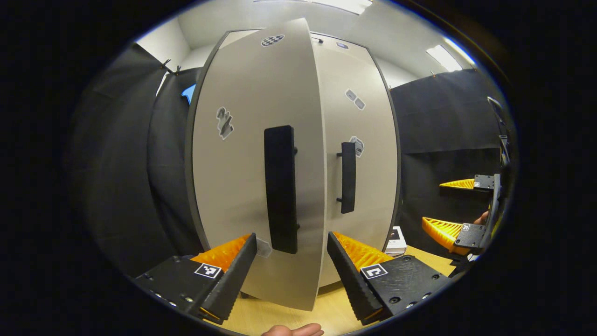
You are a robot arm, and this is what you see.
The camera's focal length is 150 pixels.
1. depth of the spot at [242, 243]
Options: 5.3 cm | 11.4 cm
11.4 cm
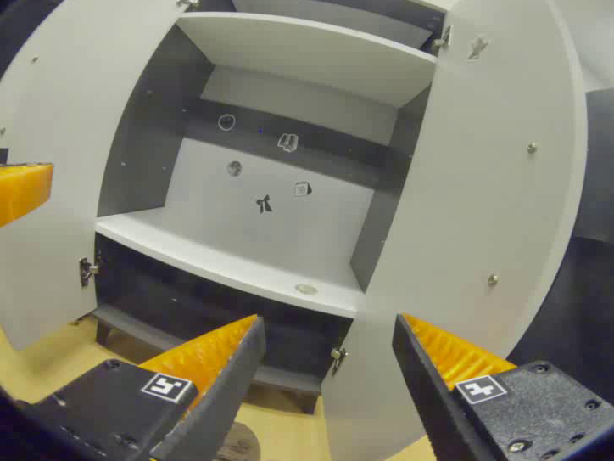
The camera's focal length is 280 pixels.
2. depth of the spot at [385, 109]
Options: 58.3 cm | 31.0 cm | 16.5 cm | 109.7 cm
58.3 cm
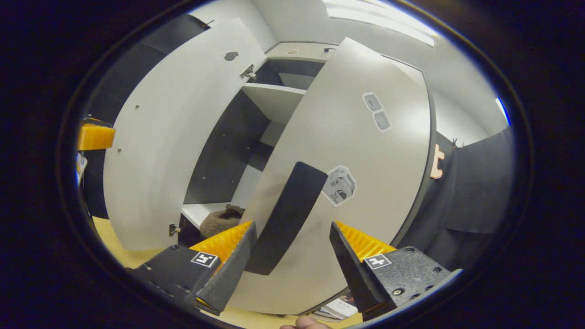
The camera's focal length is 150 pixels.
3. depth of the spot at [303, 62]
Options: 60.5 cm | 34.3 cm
34.3 cm
